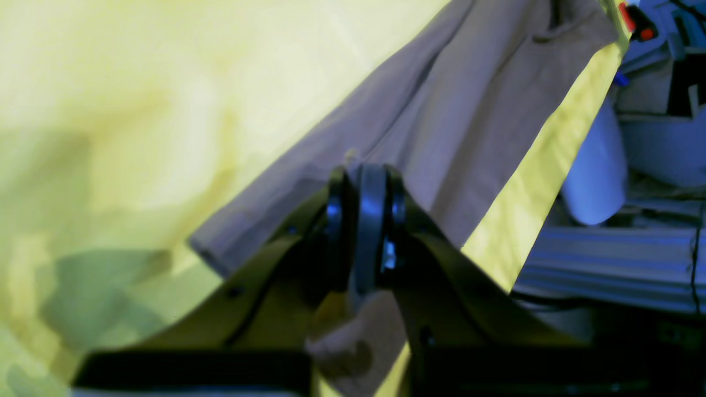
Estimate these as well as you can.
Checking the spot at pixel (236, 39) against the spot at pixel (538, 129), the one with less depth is the spot at pixel (236, 39).
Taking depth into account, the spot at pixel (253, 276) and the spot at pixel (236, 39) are 14.1 cm apart.
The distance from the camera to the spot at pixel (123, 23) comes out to 13.2 cm.
